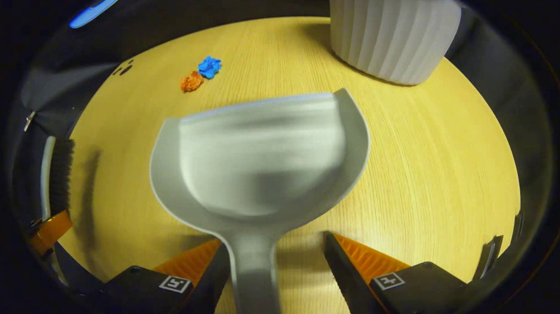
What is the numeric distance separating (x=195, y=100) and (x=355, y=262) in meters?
0.265

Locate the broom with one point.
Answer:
[58, 174]

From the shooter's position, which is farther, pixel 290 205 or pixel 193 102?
pixel 193 102

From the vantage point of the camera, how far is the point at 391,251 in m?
0.121

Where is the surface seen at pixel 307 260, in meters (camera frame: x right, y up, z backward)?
(0.023, -0.098, -0.128)

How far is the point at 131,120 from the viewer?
223mm

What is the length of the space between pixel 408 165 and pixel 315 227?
0.120 metres

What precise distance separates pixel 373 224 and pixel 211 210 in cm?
14.5

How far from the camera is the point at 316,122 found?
6.81 inches

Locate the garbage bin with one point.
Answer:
(390, 21)

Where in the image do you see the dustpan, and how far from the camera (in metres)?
(259, 163), 0.166 metres

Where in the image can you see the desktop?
(436, 168)

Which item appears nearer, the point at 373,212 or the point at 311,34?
the point at 373,212

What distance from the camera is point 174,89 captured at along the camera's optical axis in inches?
9.42

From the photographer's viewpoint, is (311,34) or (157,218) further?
(311,34)

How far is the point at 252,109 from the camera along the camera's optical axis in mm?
175

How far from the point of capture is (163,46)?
366 millimetres

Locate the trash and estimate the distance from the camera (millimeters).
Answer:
(205, 70), 230 millimeters

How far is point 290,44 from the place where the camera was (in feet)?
0.880

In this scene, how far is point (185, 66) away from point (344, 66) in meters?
0.279

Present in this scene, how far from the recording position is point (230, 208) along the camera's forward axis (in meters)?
0.151

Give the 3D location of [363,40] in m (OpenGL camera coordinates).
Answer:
(0.104, 0.165, -0.164)
